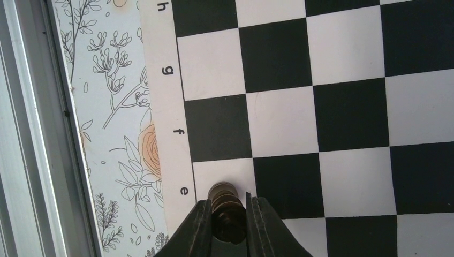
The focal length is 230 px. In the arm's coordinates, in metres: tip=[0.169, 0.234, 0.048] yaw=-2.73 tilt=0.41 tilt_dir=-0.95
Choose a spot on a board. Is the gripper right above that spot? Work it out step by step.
Board: at (301, 88)
Spot straight below the gripper: (239, 184)
Error right in the picture ≈ 0.035 m
Error up in the picture ≈ 0.056 m
Picture right, in the arm's axes = (cos(yaw), sin(yaw)) = (cos(-2.73), sin(-2.73)) = (-0.916, -0.400)
Picture up, in the arm's axes = (-sin(yaw), cos(yaw)) = (0.400, -0.916)
Move = error right · picture right + error up · picture up = 0.035 · (-0.916, -0.400) + 0.056 · (0.400, -0.916) = (-0.010, -0.065) m
New position = tip + move = (0.169, 0.234) + (-0.010, -0.065) = (0.159, 0.169) m
Distance to move = √((-0.010)² + (-0.065)²) = 0.066 m
Lined up (within 0.02 m)? 0.066 ≥ 0.02, so no
